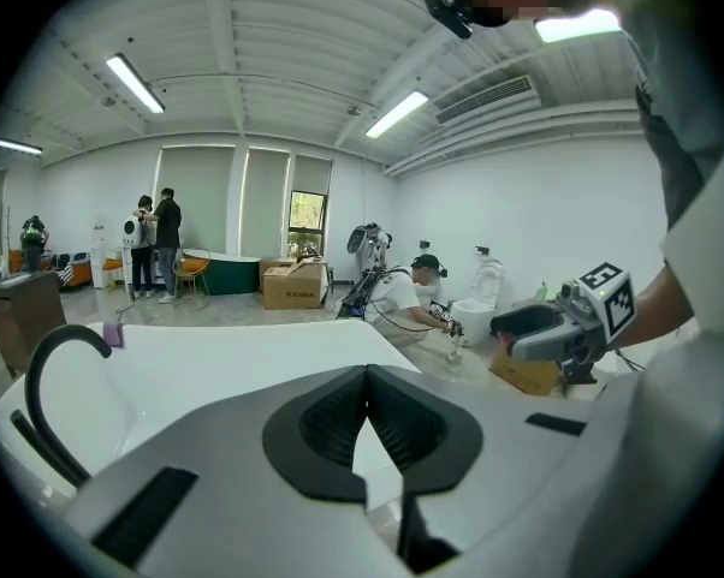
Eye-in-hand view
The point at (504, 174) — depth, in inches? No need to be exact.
about 66 in
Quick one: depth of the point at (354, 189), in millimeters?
about 3308 mm
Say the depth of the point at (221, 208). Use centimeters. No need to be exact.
about 245 cm
